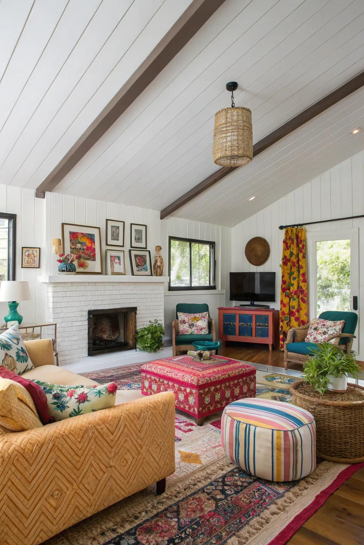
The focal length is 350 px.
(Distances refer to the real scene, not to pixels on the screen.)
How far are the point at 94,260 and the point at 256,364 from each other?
2.82 metres

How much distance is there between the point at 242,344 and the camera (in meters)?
6.63

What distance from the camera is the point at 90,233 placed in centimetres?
494

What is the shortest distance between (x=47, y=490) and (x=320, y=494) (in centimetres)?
151

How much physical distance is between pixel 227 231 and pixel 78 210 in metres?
3.38

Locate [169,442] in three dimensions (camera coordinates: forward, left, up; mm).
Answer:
(1918, 70, -945)

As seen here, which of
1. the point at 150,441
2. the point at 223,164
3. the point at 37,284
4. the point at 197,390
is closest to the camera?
the point at 150,441

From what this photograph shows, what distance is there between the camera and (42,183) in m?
4.39

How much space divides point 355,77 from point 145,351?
4.42 meters

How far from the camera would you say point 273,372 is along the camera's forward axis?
467cm

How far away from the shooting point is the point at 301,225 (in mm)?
6105

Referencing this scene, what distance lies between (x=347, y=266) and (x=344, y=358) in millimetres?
3463

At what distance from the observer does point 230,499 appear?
1.95 meters

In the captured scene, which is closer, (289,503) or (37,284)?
(289,503)

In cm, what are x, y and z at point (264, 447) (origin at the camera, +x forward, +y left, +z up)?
(207, -49, -105)

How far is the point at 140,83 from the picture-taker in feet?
10.0

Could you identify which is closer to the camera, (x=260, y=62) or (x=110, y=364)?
(x=260, y=62)

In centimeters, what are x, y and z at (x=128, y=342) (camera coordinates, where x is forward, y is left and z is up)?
(536, 83, -109)

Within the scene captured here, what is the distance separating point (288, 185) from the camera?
6.02 meters

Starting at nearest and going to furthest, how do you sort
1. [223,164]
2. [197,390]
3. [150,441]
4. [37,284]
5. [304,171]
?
[150,441]
[197,390]
[223,164]
[37,284]
[304,171]

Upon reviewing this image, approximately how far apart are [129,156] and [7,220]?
1.75 metres

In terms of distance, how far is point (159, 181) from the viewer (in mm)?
4914

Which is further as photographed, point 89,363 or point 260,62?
point 89,363
